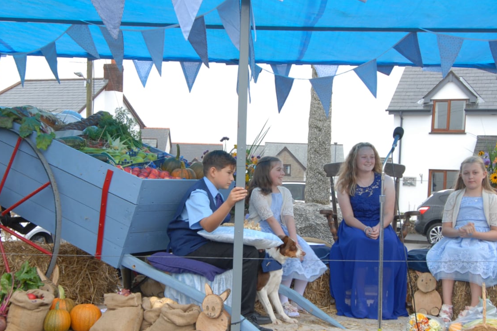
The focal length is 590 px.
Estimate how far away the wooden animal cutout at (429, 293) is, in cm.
497.7
